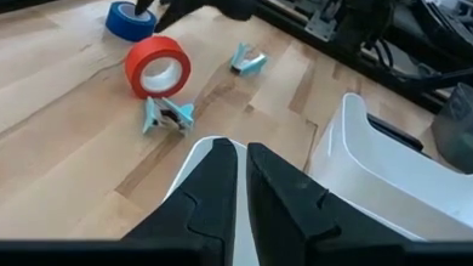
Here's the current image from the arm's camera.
[request] In the direction the gripper is pointing, how far off is the light-blue stapler remover at 167,115 (m)?
[reply] 0.24
[request] side-to-side offset of the light-blue stapler remover at 167,115 from fingertips
I need it in m. Use signs: + is right.
[reply] -0.05
